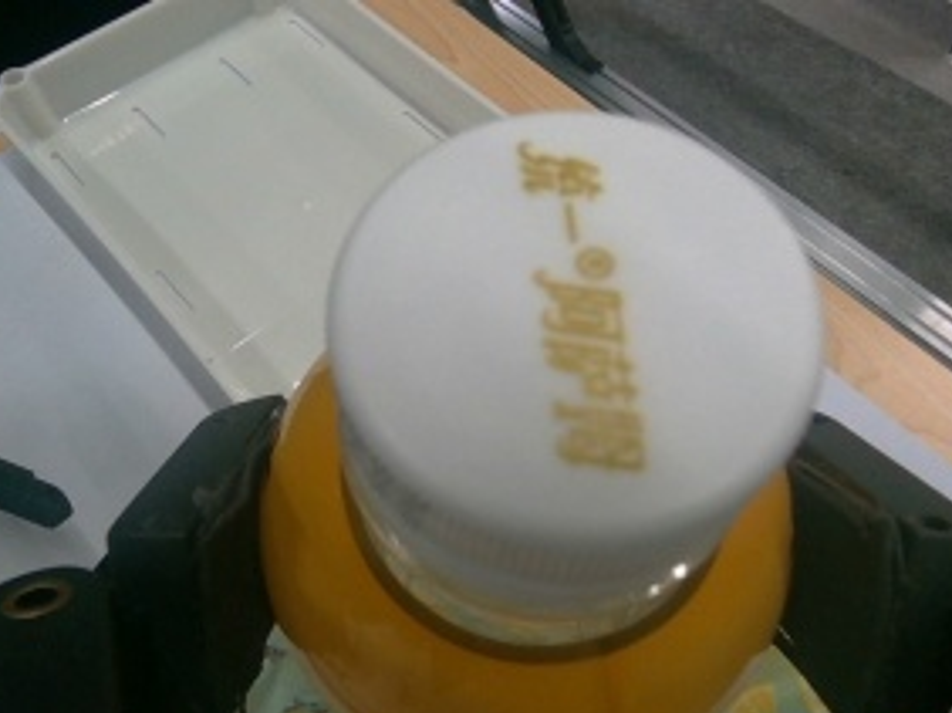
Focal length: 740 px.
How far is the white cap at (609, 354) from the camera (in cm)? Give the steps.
Real size ≈ 3.3 cm
Edge pixels: (340, 398), (820, 320)
Apparent size = √((820 − 340)² + (398 − 320)²) = 486 px
Depth = focal length × real size ÷ apparent size = 740 × 3.3 ÷ 486 = 5.0 cm
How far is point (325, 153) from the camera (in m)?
0.43
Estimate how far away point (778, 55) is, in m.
1.37
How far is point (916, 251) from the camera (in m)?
1.18
